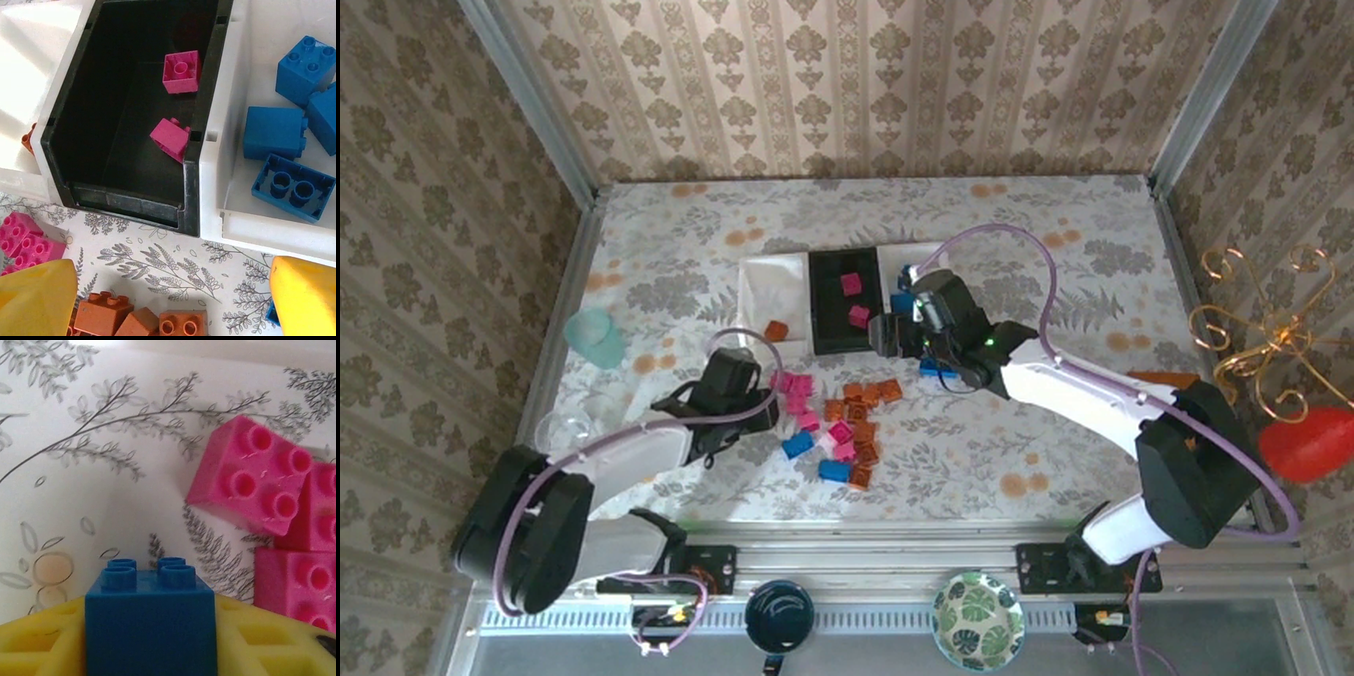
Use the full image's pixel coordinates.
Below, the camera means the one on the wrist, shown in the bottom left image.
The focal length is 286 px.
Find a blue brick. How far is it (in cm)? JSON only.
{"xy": [148, 620], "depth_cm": 6.9}
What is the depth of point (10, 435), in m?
0.095
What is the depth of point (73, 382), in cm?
10.1
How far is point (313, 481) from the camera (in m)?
0.098
